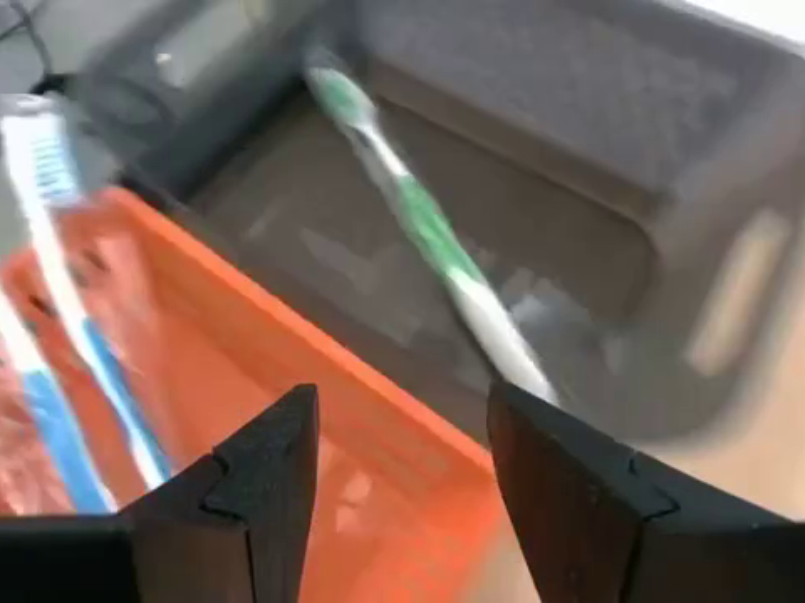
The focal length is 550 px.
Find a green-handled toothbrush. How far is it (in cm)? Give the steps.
Position in the image: (421, 235)
Edges: (411, 242), (446, 219)
Size in pixels = sqrt((446 - 411)^2 + (242 - 219)^2) = 42 px
True size ≈ 1.6 cm
Distance = focal length * true size / size in pixels = 550 * 1.6 / 42 = 21.0 cm
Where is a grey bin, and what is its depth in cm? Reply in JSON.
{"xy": [648, 200], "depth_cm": 22.5}
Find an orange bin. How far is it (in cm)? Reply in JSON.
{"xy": [228, 350], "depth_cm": 19.8}
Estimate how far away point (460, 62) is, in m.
0.235
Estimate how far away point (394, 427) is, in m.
0.148
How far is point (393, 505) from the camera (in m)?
0.177
